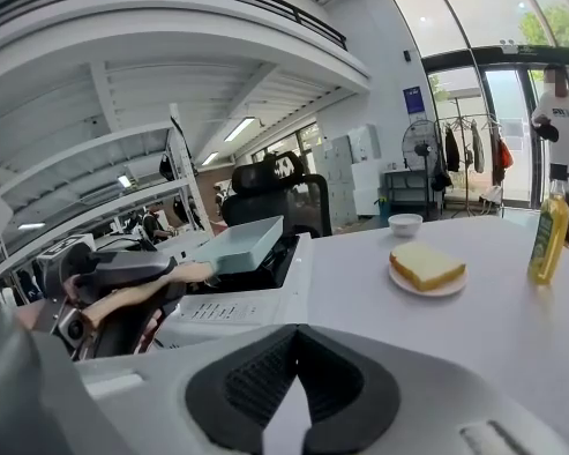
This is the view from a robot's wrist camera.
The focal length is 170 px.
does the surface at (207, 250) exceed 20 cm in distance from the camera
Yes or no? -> Yes
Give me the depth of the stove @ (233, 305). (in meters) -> 0.223 m
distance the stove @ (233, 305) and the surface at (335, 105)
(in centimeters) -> 409.4 cm
